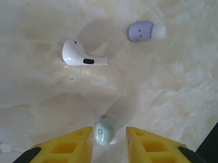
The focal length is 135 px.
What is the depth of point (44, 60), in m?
0.083
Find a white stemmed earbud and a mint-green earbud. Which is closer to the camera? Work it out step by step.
White stemmed earbud: at (80, 57), depth ≈ 7.9 cm
Mint-green earbud: at (104, 131), depth ≈ 10.4 cm
Depths: 7.9 < 10.4
Closer to the camera: white stemmed earbud
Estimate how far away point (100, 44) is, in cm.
9.8
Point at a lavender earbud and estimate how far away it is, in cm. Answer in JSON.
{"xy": [146, 30], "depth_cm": 9.7}
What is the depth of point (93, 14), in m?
0.091
